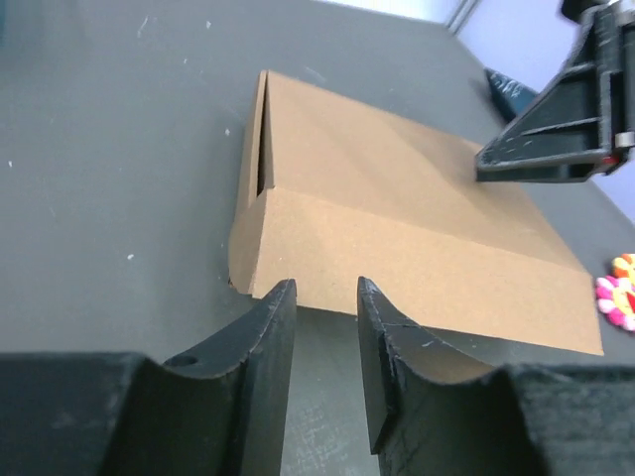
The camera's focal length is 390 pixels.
[request] If this photo were flipped top-to-bottom, on which side of centre would the flower toy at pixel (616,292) be: left or right?
[reply] right
[request] Fill the blank with left or right so the sentence is incorrect for the camera view: 'The gripper is not to the ___ of the flower toy.'
[reply] left
